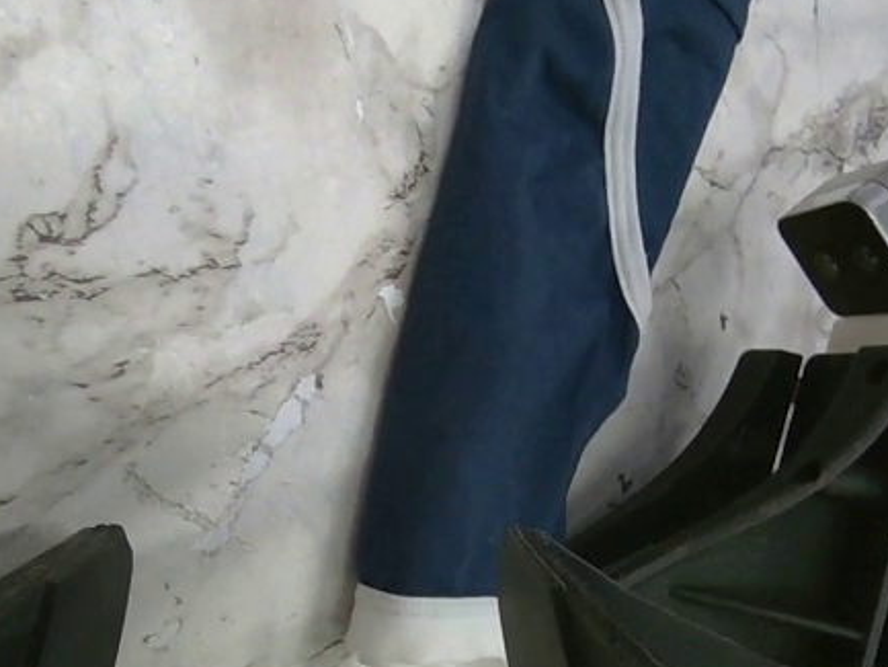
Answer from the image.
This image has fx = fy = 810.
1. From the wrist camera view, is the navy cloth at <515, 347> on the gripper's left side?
Nope.
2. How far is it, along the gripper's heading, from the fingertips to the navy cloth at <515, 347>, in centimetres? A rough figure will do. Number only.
7
